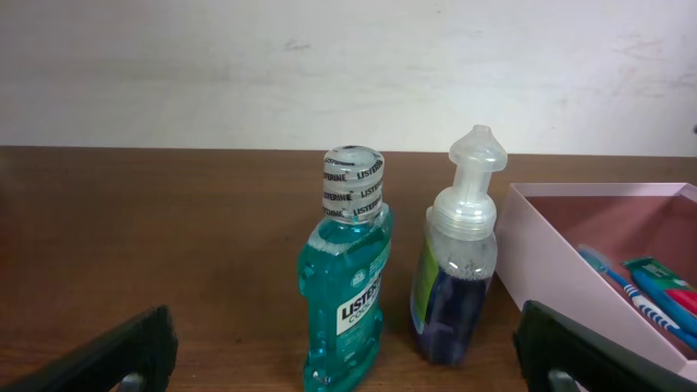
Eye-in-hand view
Pushing the toothbrush located at column 655, row 311 to the teal mouthwash bottle located at column 344, row 254 moves it, in depth from the camera, closer
The sideways direction that takes the gripper away from the toothbrush located at column 655, row 311 is left.
In this photo, the way the teal mouthwash bottle located at column 344, row 254 must go, left or right, to reach the toothbrush located at column 655, row 311 is right.
